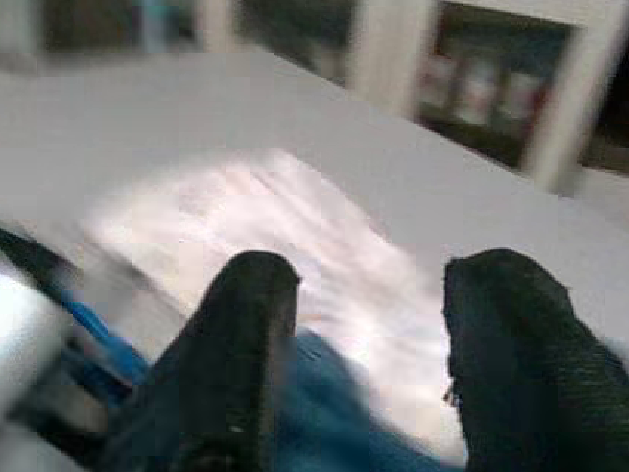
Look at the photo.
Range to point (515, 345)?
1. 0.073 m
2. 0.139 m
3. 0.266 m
1.

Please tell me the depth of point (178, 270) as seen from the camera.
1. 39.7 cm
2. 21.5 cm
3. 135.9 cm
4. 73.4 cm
1.

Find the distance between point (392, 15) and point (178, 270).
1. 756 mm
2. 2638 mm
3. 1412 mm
1.

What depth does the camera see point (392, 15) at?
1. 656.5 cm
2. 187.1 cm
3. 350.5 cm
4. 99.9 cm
4.

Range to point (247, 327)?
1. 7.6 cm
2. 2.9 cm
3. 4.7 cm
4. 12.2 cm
1.

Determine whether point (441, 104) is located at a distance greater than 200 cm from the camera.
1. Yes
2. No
2.

